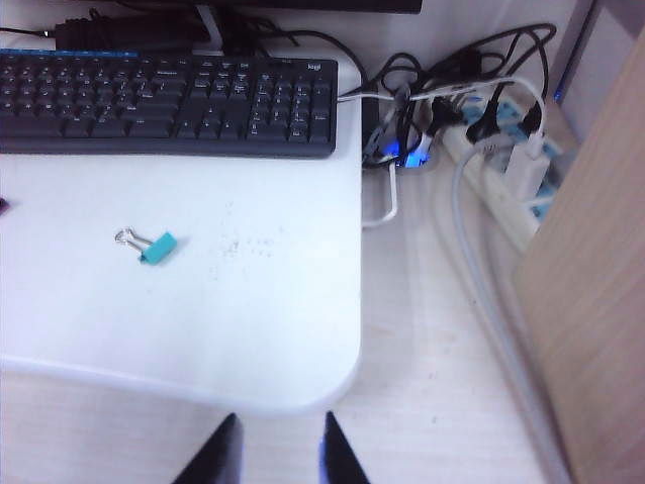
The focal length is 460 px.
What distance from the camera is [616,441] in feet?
0.833

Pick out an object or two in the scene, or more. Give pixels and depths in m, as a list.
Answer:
- power strip [516,217]: 0.423 m
- teal clip [156,246]: 0.337 m

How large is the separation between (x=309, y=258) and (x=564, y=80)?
0.460 metres

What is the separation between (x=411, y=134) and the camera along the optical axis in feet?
1.693

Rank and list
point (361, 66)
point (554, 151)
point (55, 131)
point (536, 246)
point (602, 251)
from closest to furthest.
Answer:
point (602, 251)
point (536, 246)
point (55, 131)
point (554, 151)
point (361, 66)

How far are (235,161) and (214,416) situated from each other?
0.221 m

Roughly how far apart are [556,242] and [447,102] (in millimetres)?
236

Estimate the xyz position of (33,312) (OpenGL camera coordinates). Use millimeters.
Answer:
(-194, -48, -313)

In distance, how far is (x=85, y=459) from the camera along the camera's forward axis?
1.001 feet

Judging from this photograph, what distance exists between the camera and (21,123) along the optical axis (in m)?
0.424

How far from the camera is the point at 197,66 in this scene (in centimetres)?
48.1

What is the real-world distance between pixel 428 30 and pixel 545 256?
350mm

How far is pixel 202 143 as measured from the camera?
0.418 meters

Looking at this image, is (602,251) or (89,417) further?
(89,417)

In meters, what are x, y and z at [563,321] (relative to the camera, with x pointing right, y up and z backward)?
(0.166, -0.055, -0.317)

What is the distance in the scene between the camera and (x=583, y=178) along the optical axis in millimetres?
301

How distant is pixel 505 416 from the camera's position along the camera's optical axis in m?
0.326

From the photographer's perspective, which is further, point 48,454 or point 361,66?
point 361,66
